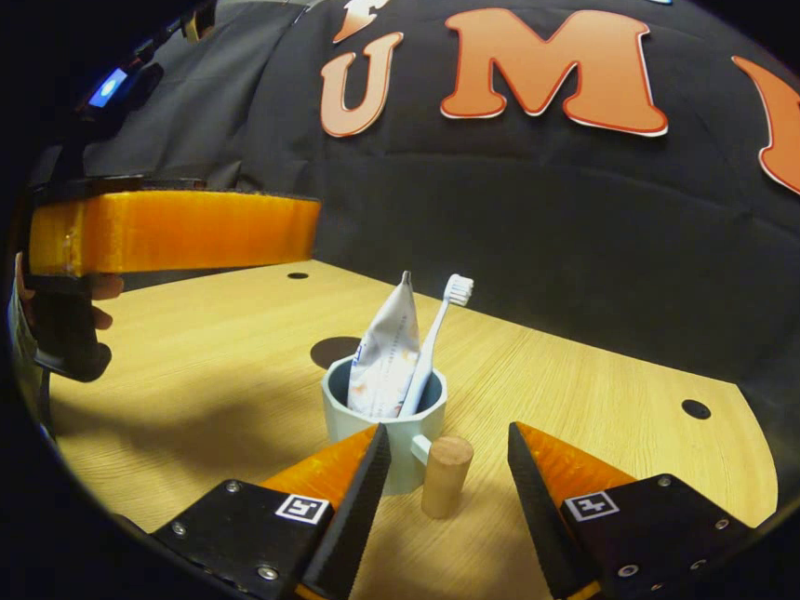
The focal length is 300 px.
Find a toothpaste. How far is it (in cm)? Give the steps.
Pixel: (381, 365)
Edges: (363, 335), (418, 354)
Span in the image = sqrt((418 - 363)**2 + (354 - 335)**2) = 58 px
Actual span ~ 3.3 cm
Distance = focal length * actual span / span in the image = 300 * 3.3 / 58 = 17.1 cm
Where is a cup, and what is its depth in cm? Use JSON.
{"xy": [415, 430], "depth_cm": 14.4}
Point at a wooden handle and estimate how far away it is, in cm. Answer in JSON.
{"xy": [435, 498], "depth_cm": 13.2}
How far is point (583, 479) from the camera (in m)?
0.08
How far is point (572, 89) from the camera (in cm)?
29.4
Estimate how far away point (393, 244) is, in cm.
59.6
